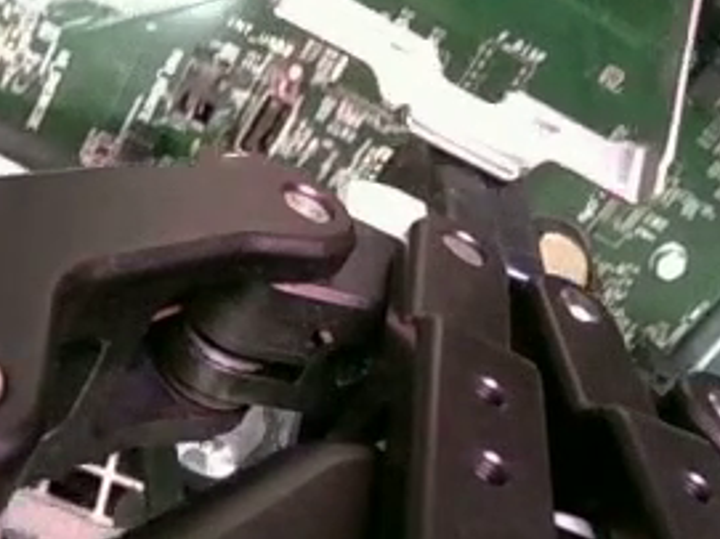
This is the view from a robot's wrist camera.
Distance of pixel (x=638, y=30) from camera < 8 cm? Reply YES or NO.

NO

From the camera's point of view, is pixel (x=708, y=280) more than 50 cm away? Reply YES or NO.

NO

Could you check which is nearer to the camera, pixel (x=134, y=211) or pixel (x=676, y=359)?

pixel (x=134, y=211)

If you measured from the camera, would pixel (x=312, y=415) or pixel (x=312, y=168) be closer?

pixel (x=312, y=415)

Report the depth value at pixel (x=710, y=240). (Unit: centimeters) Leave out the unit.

21.6

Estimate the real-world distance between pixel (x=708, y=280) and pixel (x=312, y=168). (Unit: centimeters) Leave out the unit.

8.7

